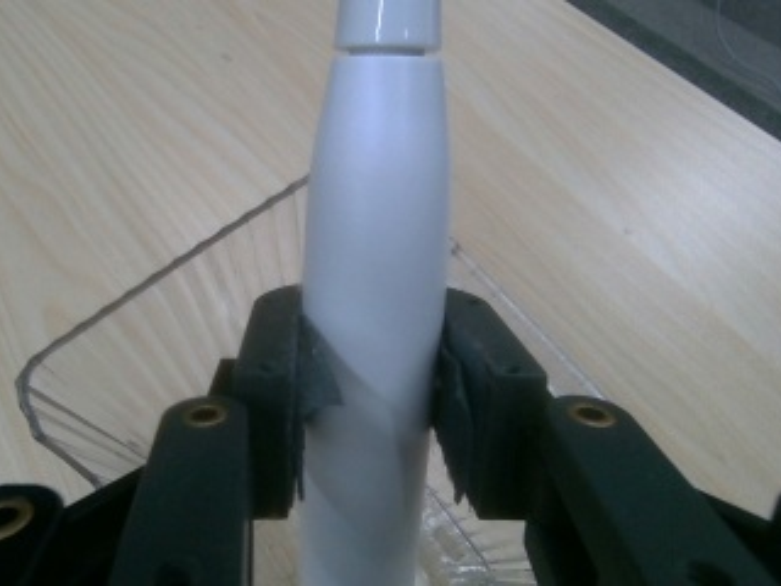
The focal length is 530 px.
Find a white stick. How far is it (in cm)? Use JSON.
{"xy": [379, 174], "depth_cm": 8.1}
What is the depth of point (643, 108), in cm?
29.2
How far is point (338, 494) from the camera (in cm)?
9.5
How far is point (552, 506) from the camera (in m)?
0.068
